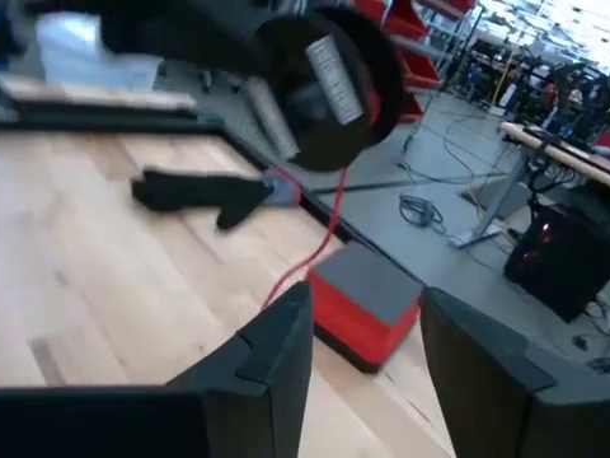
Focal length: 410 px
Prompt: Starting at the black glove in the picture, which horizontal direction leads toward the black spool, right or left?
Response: Right

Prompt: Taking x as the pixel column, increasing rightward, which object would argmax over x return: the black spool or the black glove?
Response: The black spool

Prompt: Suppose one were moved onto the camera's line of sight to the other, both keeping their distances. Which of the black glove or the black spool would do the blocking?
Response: The black spool

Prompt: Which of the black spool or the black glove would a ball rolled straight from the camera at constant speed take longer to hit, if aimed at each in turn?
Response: The black glove

